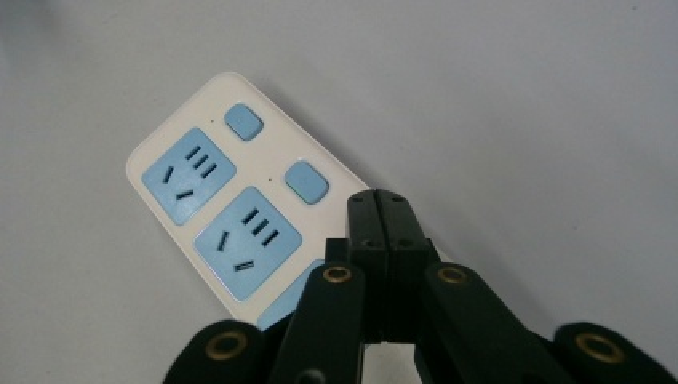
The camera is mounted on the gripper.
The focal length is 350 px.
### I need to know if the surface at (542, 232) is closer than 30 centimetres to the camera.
yes

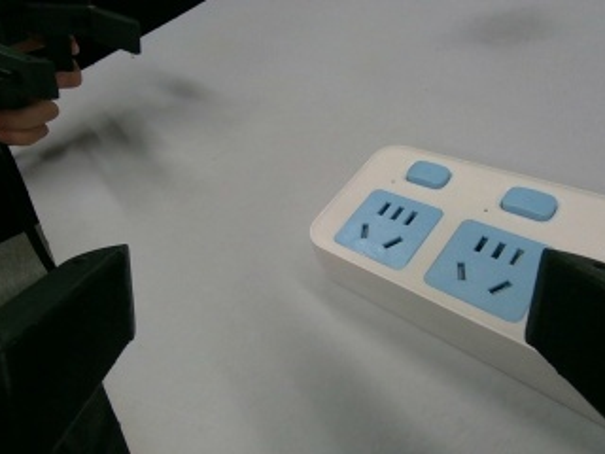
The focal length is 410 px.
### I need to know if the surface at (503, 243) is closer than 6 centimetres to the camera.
no

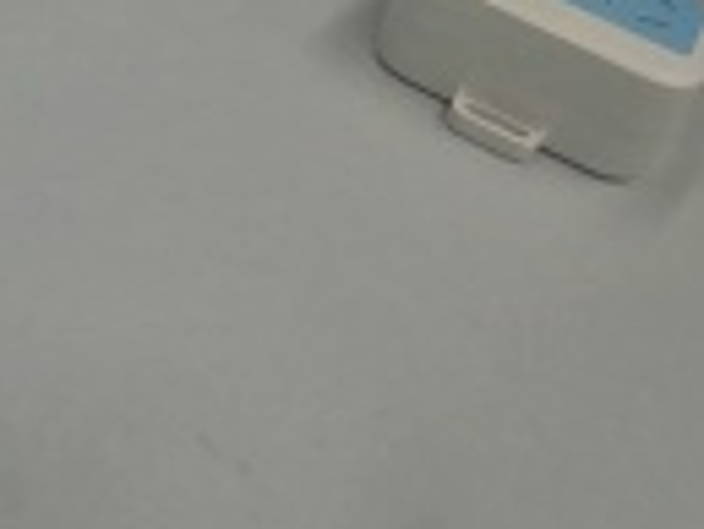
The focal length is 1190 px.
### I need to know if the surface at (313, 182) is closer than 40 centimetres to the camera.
yes

